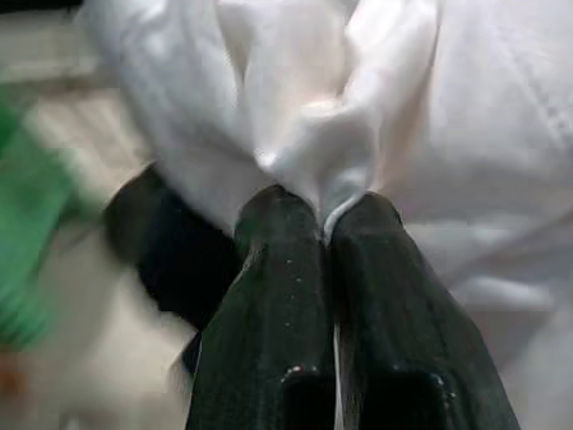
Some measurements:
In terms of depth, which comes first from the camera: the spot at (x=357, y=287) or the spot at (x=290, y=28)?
The closer one is the spot at (x=357, y=287).
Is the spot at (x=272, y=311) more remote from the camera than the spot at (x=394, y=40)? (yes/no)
No.
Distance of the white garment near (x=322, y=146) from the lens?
Approximately 8.5 centimeters.
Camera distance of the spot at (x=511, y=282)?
10.4 centimeters.
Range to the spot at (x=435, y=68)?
The depth is 9.4 centimeters.
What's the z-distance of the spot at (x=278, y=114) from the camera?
Estimated at 8.9 centimeters.
